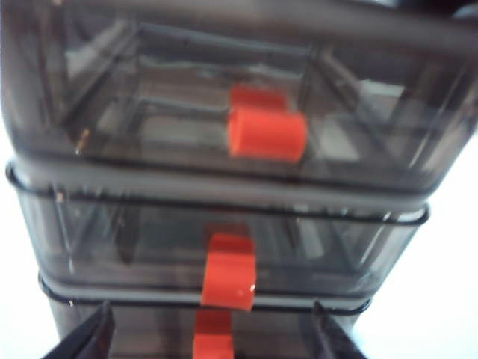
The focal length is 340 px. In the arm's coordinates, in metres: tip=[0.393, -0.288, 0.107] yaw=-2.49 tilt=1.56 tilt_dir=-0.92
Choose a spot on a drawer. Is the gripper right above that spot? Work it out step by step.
Drawer: pixel (131, 82)
Spot straight below the gripper: (212, 316)
Error right in the picture ≈ -0.029 m
Error up in the picture ≈ 0.021 m
Picture right, in the arm's axes = (cos(yaw), sin(yaw)) = (cos(-2.49), sin(-2.49)) = (-0.795, -0.606)
Picture up, in the arm's axes = (-sin(yaw), cos(yaw)) = (0.606, -0.795)
Move = error right · picture right + error up · picture up = -0.029 · (-0.795, -0.606) + 0.021 · (0.606, -0.795) = (0.036, 0.001) m
Target = tip + move = (0.393, -0.288) + (0.036, 0.001) = (0.429, -0.287) m
Length of the move = √(0.036² + 0.001²) = 0.036 m
Lined up (within 0.02 m)? 0.036 ≥ 0.02, so no
